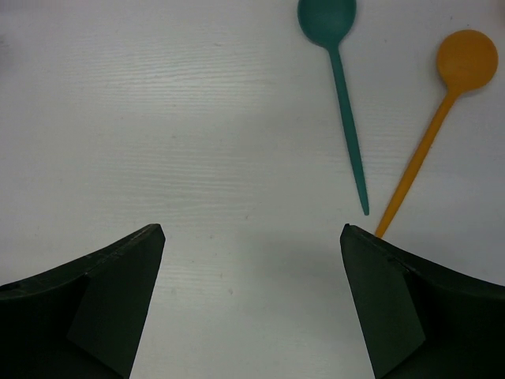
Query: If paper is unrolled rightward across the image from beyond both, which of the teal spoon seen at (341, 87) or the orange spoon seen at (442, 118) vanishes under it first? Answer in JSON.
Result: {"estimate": "the teal spoon"}
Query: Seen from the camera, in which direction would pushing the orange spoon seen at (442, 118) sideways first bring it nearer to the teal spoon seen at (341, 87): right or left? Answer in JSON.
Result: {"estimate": "left"}
